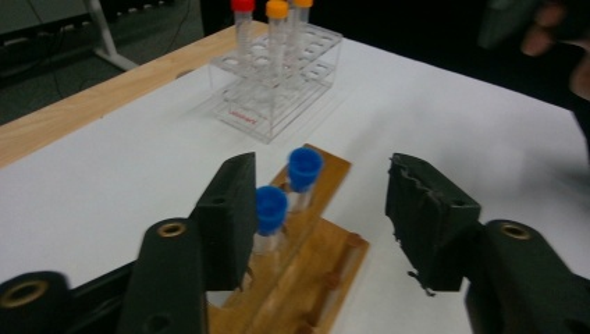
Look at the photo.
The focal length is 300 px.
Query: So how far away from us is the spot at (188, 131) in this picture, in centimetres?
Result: 33.5
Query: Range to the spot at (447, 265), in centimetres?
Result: 7.4
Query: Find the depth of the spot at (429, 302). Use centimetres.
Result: 22.3
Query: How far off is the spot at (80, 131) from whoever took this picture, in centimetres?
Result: 32.0
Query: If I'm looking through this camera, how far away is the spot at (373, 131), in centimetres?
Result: 36.4
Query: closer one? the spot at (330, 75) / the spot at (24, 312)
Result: spot at (24, 312)
